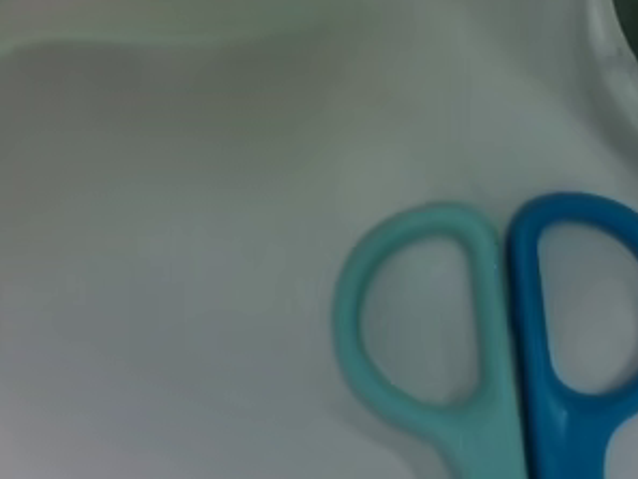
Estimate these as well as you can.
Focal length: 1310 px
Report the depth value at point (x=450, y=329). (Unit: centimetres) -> The depth is 20.4 cm.
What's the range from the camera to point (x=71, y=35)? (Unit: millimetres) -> Depth: 158 mm.
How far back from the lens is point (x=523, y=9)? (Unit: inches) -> Looks like 8.4 in.
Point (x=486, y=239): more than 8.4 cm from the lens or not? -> yes
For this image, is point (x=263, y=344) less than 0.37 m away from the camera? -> yes
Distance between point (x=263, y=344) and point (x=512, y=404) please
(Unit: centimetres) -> Just about 3.9 cm.
